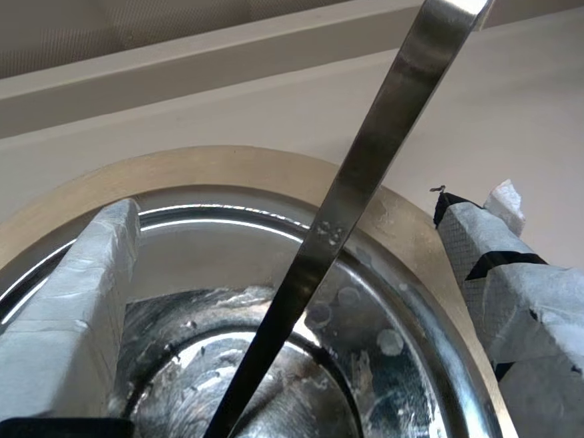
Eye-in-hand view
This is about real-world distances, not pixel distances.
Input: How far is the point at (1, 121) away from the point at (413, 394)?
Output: 0.244 m
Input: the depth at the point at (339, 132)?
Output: 0.235 m
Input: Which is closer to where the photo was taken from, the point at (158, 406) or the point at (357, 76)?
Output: The point at (158, 406)
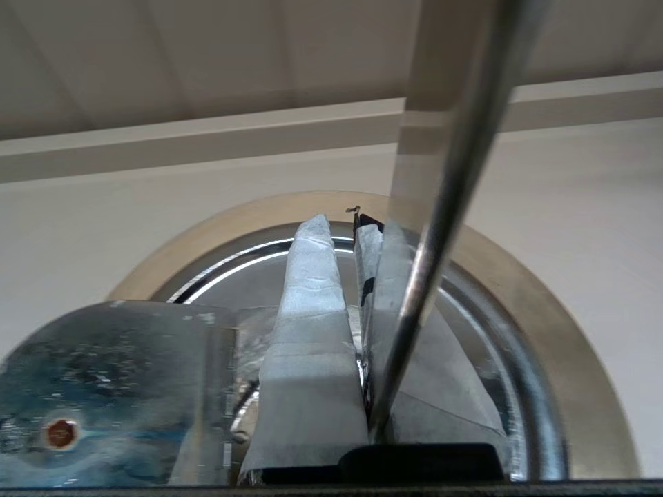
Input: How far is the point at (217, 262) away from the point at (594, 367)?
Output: 0.216 m
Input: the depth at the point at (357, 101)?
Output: 0.314 m
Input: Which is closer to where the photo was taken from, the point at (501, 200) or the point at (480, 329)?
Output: The point at (480, 329)
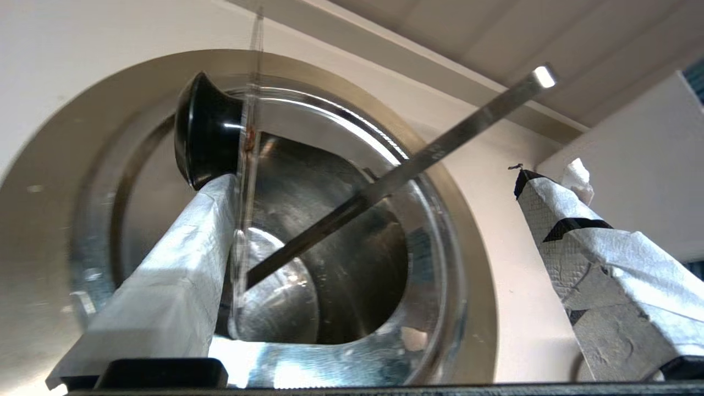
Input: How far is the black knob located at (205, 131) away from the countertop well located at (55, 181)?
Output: 0.101 m
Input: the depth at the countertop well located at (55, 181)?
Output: 0.162 m
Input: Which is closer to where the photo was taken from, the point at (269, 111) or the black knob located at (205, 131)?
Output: The black knob located at (205, 131)
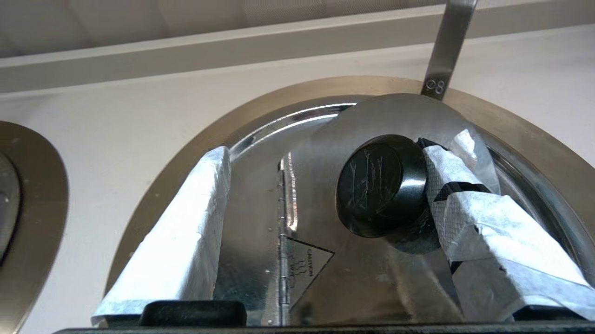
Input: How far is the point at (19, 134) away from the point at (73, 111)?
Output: 0.045 m
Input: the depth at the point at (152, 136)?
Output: 0.241 m
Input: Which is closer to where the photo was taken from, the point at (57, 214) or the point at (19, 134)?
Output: The point at (57, 214)
